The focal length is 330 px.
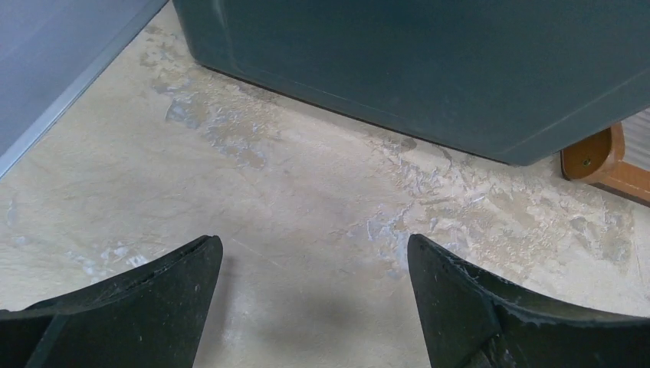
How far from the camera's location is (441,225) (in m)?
0.217

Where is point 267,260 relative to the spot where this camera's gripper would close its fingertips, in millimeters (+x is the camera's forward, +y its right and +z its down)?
(37, -27, 17)

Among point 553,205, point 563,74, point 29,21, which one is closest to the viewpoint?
point 563,74

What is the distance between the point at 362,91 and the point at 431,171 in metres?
0.077

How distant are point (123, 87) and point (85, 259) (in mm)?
111

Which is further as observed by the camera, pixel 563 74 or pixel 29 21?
pixel 29 21

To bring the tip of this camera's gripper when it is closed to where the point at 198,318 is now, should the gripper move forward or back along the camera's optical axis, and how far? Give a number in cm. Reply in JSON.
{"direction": "back", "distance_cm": 2.5}

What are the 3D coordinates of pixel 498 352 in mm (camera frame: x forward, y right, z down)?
(71, 37, 36)

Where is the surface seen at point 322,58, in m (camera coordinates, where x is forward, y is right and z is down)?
(0.181, -0.004, -0.071)

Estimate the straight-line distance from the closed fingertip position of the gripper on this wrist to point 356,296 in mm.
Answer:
59

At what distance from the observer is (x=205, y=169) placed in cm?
20.0

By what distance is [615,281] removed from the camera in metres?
0.227

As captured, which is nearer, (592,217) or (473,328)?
(473,328)

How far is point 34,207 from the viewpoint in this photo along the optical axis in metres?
0.173

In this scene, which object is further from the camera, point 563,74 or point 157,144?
point 157,144

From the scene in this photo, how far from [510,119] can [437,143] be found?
0.058 m

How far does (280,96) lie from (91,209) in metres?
0.133

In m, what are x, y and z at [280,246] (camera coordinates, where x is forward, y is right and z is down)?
(0.190, -0.028, 0.034)

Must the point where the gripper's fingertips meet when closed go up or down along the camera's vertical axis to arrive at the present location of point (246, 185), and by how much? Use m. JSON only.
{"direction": "up", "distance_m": 0.025}

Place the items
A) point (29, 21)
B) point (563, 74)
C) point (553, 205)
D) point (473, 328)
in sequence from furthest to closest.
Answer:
1. point (553, 205)
2. point (29, 21)
3. point (563, 74)
4. point (473, 328)

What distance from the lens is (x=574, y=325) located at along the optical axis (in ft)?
0.162

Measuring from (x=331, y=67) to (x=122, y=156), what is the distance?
0.435 feet

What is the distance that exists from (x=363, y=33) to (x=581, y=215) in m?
0.214

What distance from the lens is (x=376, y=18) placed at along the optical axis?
0.491 feet

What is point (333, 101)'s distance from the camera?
213 millimetres

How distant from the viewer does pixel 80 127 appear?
0.639 ft

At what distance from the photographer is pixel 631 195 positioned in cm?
25.4
